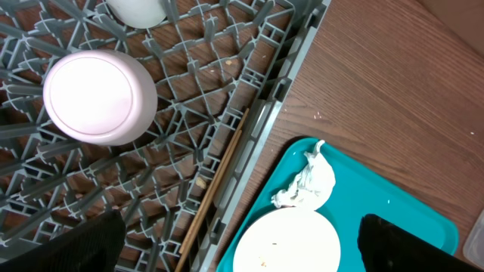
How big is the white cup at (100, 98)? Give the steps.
Actual span: about 10.2 cm
Opposite edges: (100, 50), (100, 144)
Span in the image = 144 - 50 = 94 px
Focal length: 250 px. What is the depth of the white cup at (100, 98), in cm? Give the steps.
Depth = focal length * actual span / span in the image = 250 * 10.2 / 94 = 27.1 cm
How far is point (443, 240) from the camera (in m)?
0.488
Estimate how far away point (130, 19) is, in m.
0.293
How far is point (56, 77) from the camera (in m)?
0.250
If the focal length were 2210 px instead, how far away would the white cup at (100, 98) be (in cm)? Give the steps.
Depth = focal length * actual span / span in the image = 2210 * 10.2 / 94 = 239.8 cm
